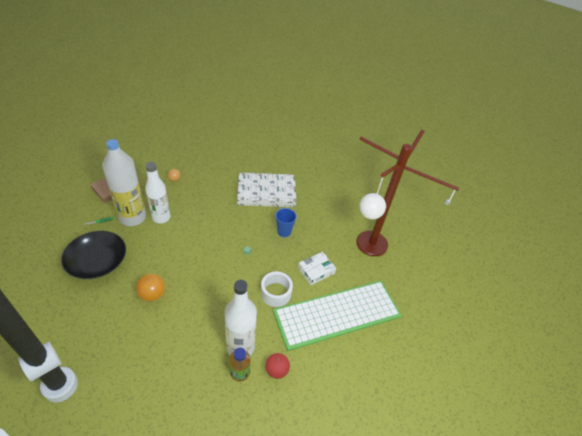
Input: Say the depth of the book at (266, 190). Report lengths in m. Round it.
Output: 1.5 m
Input: Quick one: depth of the bottle at (240, 364)? Report lengths in m. Round it.
Output: 1.0 m
Input: How do the surface at (290, 135) and the surface at (63, 205) compare, which is closer to the camera?
Output: The surface at (63, 205)
Input: Of the two, the surface at (541, 90) and the surface at (277, 186), which one is farther back?
Output: The surface at (541, 90)
Input: For this image, determine the depth of the surface at (331, 267). Report lengths in m. Round it.
Output: 1.3 m
